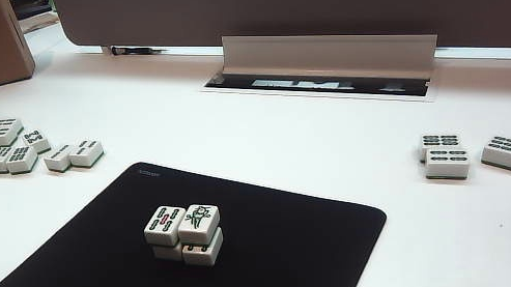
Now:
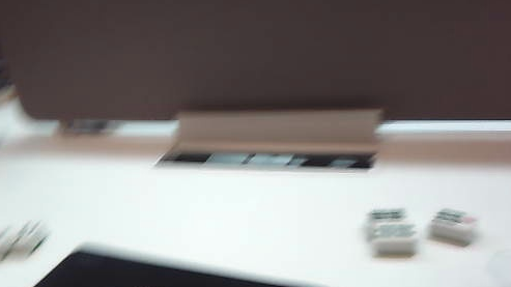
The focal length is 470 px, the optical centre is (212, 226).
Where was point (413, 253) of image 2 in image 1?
[464, 177]
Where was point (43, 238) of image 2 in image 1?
[102, 153]
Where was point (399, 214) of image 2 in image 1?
[451, 140]
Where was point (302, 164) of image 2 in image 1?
[350, 89]
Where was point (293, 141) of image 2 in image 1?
[343, 66]
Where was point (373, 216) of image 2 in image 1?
[424, 140]
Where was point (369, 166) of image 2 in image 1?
[421, 92]
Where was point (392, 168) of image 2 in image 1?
[444, 94]
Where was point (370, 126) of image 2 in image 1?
[423, 53]
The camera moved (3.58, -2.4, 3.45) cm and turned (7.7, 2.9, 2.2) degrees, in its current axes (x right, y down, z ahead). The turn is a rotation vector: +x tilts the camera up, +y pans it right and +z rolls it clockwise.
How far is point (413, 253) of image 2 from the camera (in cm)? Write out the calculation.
Match in image 1: (464, 177)
Lens distortion: small
Without the rotation = (464, 177) rotated by (-7.7, -2.9, -2.2) degrees = (432, 232)
Parallax in y = 232 − 253 = -21 px
Pixels from centre = 232 − 226 = 6 px
Depth = (focal length × move down − pixels from centre × move ahead) / parallax = (470 × (-2.4) − 6 × 3.45) / (-21) = (-1128 − 20.7) / (-21) = -1148.7 / (-21) = 54.7 cm
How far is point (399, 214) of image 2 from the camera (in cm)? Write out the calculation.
Match in image 1: (451, 140)
Lens distortion: small
Without the rotation = (451, 140) rotated by (-7.7, -2.9, -2.2) degrees = (416, 197)
Parallax in x = 416 − 399 = 17 px
Pixels from centre = 416 − 212 = 204 px
Depth = (focal length × move right − pixels from centre × move ahead) / parallax = (470 × 3.58 − 204 × 3.45) / 17 = (1682.6 − 703.8) / 17 = 978.8 / 17 = 57.6 cm
